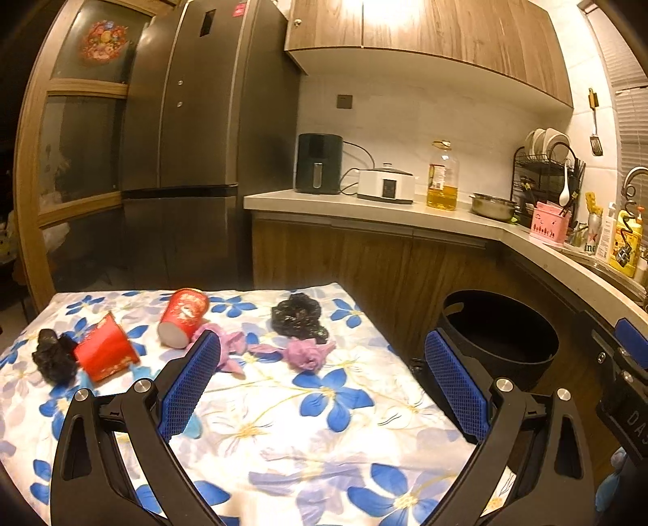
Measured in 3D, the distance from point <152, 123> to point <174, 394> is one hundred seventeen centimetres.
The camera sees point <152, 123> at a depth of seventy-six centimetres.
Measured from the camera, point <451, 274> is eighty-five centimetres away.
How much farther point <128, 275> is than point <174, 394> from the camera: one hundred two centimetres.
